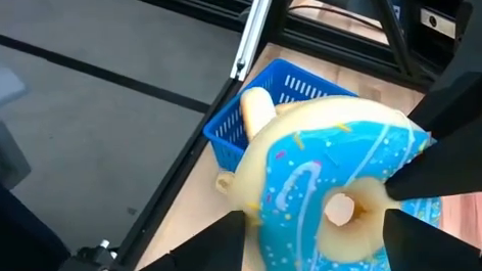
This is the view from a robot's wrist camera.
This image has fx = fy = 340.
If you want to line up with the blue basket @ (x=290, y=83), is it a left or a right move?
For the blue basket @ (x=290, y=83), it's left.

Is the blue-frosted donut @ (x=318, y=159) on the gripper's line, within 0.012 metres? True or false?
false

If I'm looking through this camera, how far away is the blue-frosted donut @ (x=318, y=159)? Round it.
Close to 0.10 metres.

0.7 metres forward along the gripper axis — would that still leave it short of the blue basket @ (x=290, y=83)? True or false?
false

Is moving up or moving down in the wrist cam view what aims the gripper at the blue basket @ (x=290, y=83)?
It has to go up to point at the blue basket @ (x=290, y=83).

